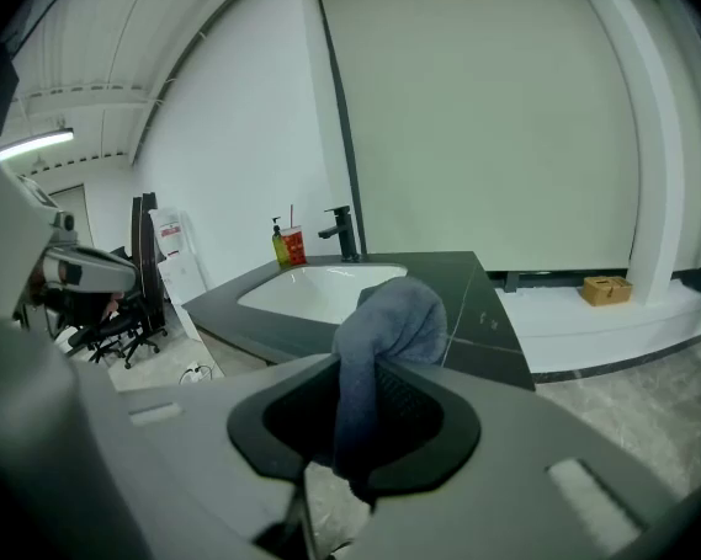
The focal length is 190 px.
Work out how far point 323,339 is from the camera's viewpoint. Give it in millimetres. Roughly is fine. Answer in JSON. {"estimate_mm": 263}
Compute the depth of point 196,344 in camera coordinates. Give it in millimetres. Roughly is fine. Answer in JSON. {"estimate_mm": 1438}
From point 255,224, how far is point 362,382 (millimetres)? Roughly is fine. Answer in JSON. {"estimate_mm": 1073}
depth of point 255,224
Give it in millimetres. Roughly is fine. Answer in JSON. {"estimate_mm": 948}
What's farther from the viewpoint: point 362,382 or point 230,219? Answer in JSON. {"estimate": "point 230,219"}
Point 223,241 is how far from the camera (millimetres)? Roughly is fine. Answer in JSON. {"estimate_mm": 1151}
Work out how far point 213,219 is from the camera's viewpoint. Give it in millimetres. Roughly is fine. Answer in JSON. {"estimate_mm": 1115}
